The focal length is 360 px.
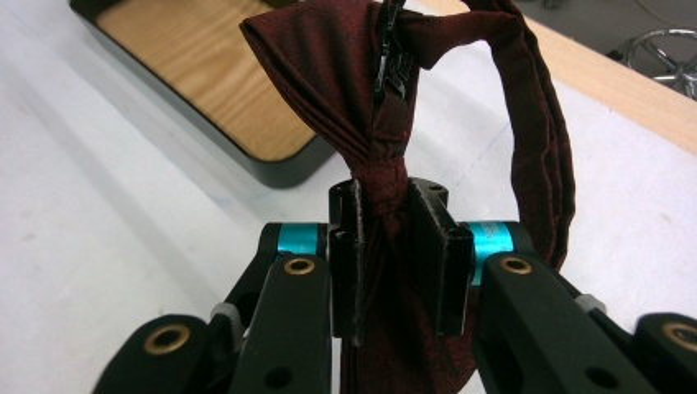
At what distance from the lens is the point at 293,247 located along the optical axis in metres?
0.079

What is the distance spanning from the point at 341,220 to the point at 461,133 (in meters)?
0.148

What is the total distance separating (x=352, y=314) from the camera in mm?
79

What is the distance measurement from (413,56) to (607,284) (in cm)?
14.9

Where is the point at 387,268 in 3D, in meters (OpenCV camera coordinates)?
(0.010, 0.019, 0.094)

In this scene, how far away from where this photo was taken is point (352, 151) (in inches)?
3.69

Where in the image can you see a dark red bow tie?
[387, 123]

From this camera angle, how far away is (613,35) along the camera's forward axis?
1.161m

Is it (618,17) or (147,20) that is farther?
(618,17)

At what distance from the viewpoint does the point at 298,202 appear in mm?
190

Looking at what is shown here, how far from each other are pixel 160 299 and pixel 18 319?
0.212 feet

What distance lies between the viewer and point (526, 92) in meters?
0.107

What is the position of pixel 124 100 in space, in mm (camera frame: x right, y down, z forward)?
(-142, -60, 224)

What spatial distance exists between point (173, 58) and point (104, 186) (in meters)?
0.092

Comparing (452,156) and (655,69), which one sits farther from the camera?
(655,69)

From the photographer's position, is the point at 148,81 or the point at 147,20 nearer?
the point at 148,81

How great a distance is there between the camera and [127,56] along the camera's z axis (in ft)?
0.683

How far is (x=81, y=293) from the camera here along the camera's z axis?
0.559ft
